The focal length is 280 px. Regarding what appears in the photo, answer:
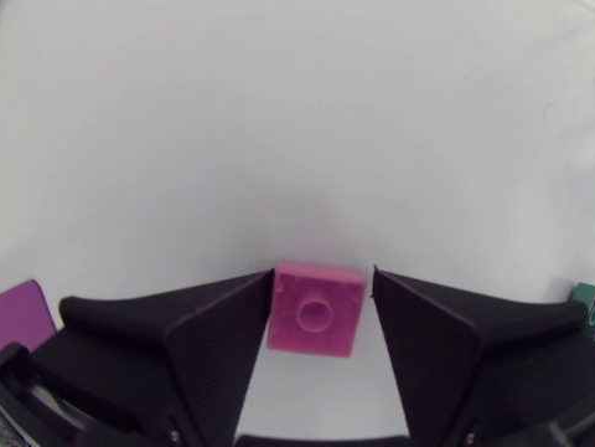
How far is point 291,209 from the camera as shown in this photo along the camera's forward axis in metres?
0.117

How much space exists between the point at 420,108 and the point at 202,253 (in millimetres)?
119

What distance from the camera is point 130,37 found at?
0.379ft

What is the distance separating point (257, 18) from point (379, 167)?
9.8 centimetres

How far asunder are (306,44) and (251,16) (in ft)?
0.115

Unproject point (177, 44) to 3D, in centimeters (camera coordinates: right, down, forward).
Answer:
(-6.5, -9.1, 11.5)

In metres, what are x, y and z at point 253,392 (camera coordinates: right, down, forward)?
(-0.024, 0.085, 0.122)

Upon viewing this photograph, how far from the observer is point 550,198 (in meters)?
0.113

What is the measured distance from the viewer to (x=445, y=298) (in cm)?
6.0

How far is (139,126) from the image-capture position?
11.7cm

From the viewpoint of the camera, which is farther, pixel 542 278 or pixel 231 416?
pixel 542 278

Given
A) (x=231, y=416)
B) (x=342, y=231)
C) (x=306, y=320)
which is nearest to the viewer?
(x=231, y=416)

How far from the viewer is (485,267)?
0.116 metres

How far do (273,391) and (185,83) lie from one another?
0.509ft

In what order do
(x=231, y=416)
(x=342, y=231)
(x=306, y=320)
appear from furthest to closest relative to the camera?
(x=342, y=231) → (x=306, y=320) → (x=231, y=416)

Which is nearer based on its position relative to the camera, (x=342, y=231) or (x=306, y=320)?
(x=306, y=320)

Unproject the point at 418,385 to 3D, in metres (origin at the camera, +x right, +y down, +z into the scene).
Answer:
(0.032, 0.045, 0.062)

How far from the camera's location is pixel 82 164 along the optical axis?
11.9cm

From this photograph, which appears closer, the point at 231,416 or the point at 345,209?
the point at 231,416

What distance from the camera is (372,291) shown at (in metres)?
0.107

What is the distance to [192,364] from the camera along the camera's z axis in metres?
0.050

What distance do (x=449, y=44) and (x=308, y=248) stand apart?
0.130 m

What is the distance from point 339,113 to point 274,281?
0.075 meters
